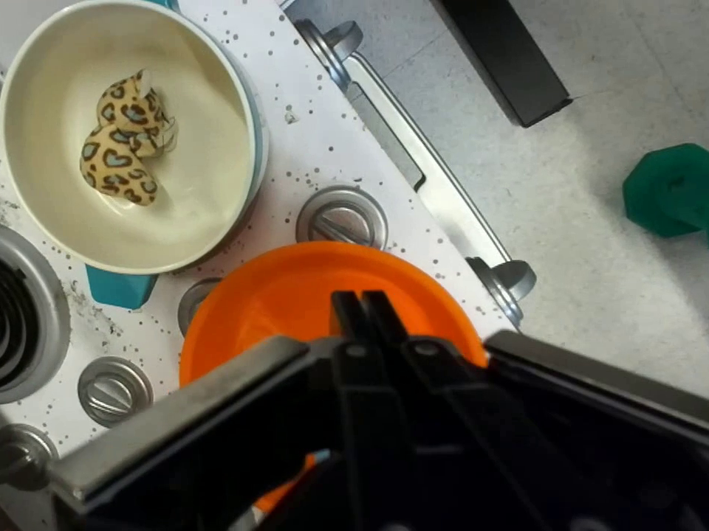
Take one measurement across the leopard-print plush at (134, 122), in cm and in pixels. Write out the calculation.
True size: about 6.3 cm
Endpoints: (111, 197), (149, 78)
Apparent size = sqrt((149 - 111)^2 + (197 - 78)^2) = 125 px
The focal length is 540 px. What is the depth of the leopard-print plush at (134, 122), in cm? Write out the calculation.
Depth = focal length * true size / apparent size = 540 * 6.3 / 125 = 27.2 cm
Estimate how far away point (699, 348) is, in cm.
85.9
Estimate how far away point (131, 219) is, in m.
0.308
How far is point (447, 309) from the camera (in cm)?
27.9
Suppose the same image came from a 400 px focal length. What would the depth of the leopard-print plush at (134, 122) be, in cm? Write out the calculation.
Depth = focal length * true size / apparent size = 400 * 6.3 / 125 = 20.2 cm
